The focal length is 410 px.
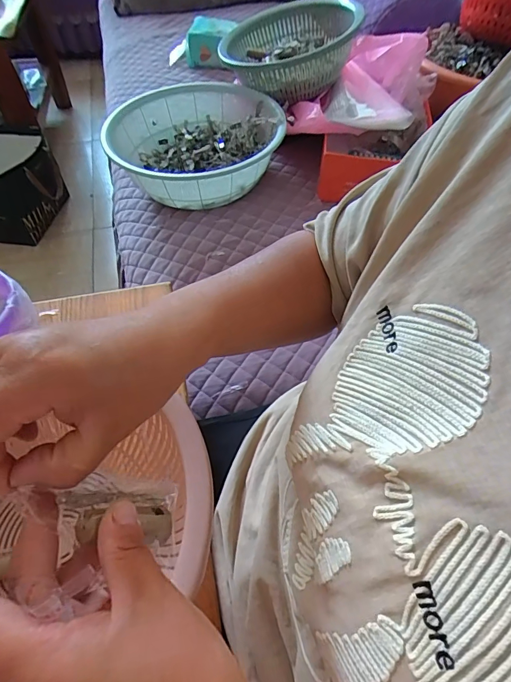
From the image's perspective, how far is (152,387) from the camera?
21.5cm

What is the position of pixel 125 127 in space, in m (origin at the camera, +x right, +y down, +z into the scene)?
(-0.250, -0.413, 0.790)

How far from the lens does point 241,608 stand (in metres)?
0.322

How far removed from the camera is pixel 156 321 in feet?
0.765

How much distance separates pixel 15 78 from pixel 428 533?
1.634 meters

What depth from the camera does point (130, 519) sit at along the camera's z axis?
20.3 centimetres

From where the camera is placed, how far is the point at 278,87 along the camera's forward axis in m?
0.771

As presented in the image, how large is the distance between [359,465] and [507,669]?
0.094m

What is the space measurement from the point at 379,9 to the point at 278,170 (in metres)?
0.713

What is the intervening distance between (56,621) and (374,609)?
133mm

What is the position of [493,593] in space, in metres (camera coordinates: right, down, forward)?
(0.090, 0.096, 0.155)

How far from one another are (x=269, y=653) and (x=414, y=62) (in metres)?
0.903

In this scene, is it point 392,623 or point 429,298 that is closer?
point 392,623

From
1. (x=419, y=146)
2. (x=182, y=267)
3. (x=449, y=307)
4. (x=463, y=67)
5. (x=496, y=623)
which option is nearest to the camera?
(x=496, y=623)

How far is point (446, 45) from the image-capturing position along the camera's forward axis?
836 millimetres

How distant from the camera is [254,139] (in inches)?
30.72

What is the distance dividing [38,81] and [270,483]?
6.340 feet

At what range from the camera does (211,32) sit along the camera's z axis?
42.70 inches

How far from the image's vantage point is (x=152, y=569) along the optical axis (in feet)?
0.613

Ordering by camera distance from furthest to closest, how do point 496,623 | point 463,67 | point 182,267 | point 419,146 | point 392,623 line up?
point 463,67
point 182,267
point 419,146
point 392,623
point 496,623

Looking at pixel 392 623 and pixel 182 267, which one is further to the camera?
pixel 182 267

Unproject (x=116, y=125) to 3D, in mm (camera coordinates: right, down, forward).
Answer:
(-259, -402, 765)

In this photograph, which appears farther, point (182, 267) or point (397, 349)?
point (182, 267)
